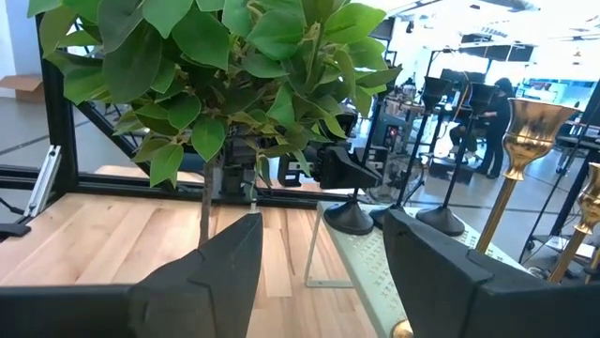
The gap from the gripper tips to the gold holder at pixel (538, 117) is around 13.9 centimetres.
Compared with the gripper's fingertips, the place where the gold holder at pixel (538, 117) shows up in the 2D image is higher.
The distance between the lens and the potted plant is 18.0 centimetres.
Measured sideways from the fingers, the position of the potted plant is 6.8 centimetres to the left.
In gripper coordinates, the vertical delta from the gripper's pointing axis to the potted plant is 3.8 centimetres up.
